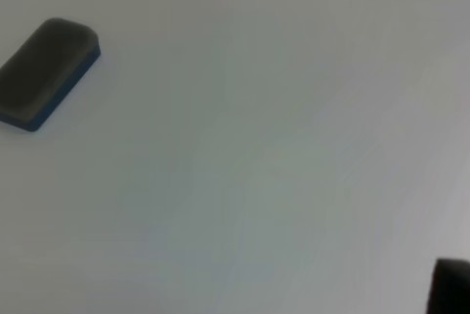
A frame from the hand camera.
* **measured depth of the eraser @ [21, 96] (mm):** 483
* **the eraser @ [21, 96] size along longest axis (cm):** 11.1
